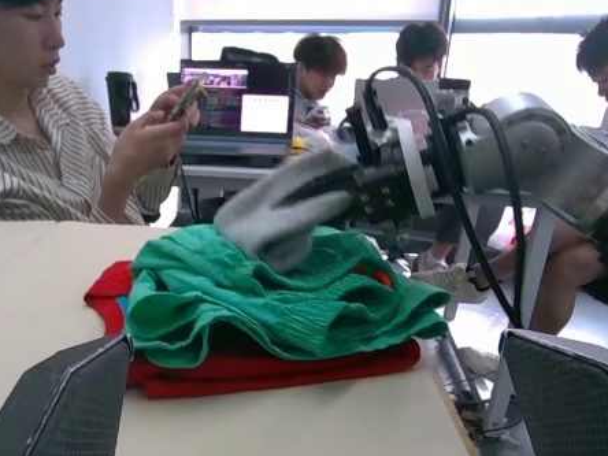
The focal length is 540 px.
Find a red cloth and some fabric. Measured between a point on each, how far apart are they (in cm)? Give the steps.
Red cloth: at (252, 369), depth ≈ 34.4 cm
Fabric: at (329, 310), depth ≈ 35.4 cm
Difference in the image plane ≈ 6.2 cm
Depth difference = 35.4 - 34.4 = 1.0 cm
Distance = √(difference in the image plane² + depth difference²) = √(6.2² + 1.0²) = 6.3 cm
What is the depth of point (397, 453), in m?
0.298
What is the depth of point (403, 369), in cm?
38.0
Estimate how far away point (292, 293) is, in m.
0.379
